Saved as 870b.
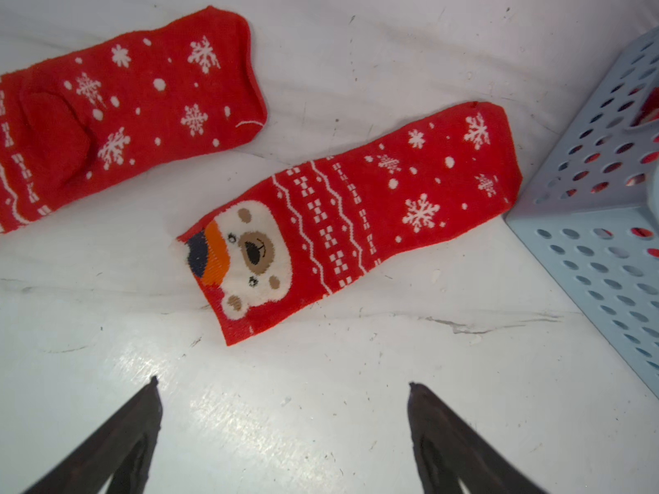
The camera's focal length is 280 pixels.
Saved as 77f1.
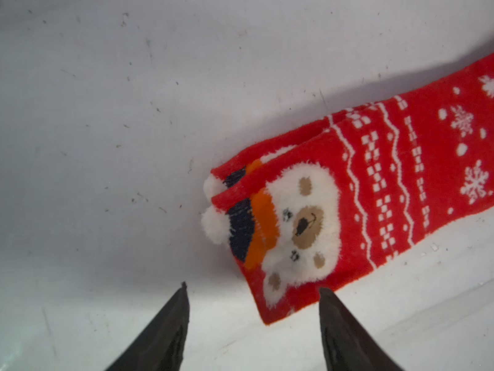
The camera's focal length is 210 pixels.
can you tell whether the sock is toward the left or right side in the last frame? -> right
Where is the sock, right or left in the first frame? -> left
